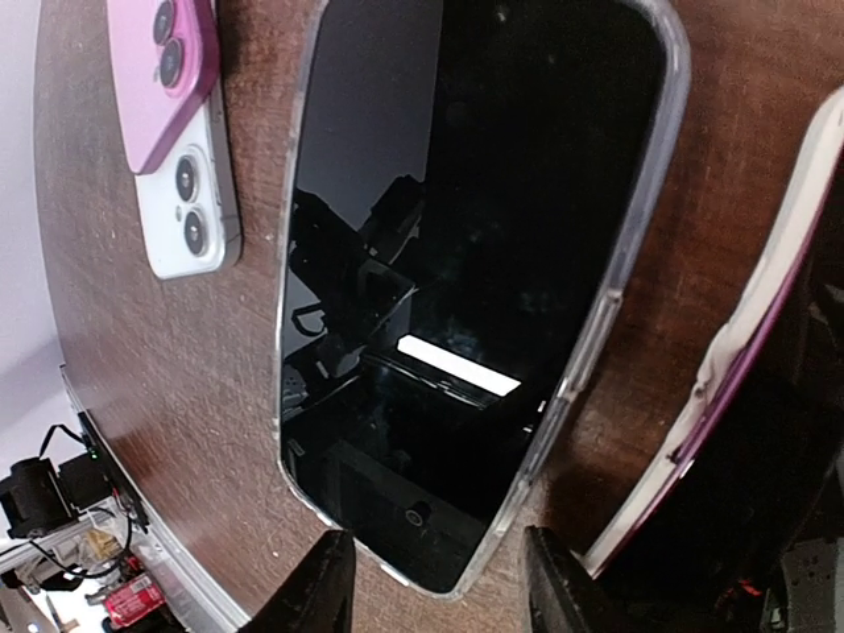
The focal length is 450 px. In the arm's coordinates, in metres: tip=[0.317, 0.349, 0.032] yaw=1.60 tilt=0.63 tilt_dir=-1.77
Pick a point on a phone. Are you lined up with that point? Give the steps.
Phone: at (479, 183)
Going straight down, the gripper lands at: (456, 531)
Offset right in the image ≈ 0.005 m
Offset up in the image ≈ 0.079 m
Image right, in the arm's axes = (cos(yaw), sin(yaw)) = (cos(1.60), sin(1.60)) = (-0.029, 1.000)
Image up, in the arm's axes = (-sin(yaw), cos(yaw)) = (-1.000, -0.029)
Move = offset right × image right + offset up × image up = 0.005 × (-0.029, 1.000) + 0.079 × (-1.000, -0.029) = (-0.079, 0.003) m
New position = tip + move = (0.317, 0.349) + (-0.079, 0.003) = (0.238, 0.352) m
Length of the move = √((-0.079)² + 0.003²) = 0.079 m
Lined up (within 0.02 m)? 0.079 ≥ 0.02, so no
